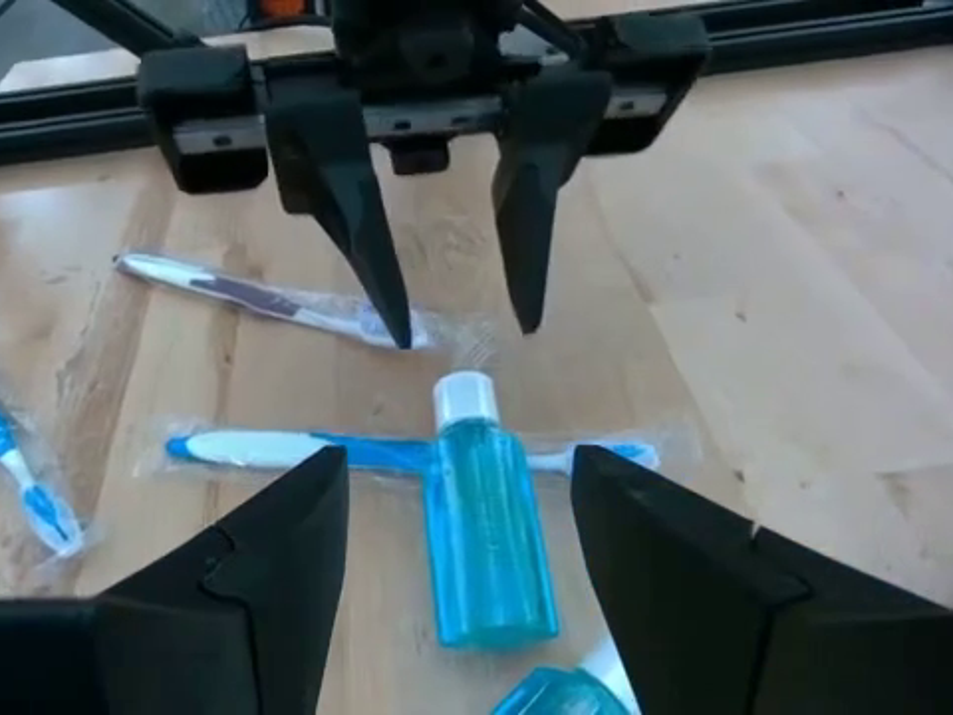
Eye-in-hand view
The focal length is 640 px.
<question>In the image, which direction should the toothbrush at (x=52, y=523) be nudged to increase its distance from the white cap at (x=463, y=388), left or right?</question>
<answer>left</answer>
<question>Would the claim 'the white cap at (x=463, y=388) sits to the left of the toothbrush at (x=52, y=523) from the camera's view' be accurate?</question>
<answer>no</answer>
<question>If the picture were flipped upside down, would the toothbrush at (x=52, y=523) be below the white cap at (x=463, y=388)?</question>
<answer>no</answer>
